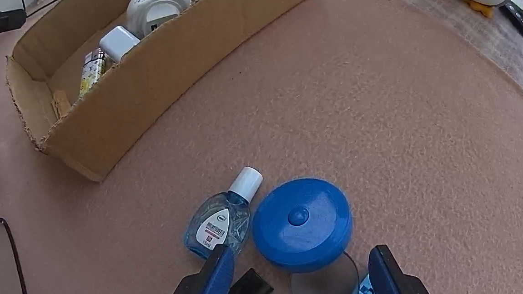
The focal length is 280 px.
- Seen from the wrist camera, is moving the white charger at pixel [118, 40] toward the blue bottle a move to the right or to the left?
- Right.
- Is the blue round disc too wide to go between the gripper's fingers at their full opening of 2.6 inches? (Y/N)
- N.
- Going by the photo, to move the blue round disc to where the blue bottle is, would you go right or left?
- Left.
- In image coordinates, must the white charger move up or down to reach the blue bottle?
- Down.
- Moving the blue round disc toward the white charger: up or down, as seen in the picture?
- Up.
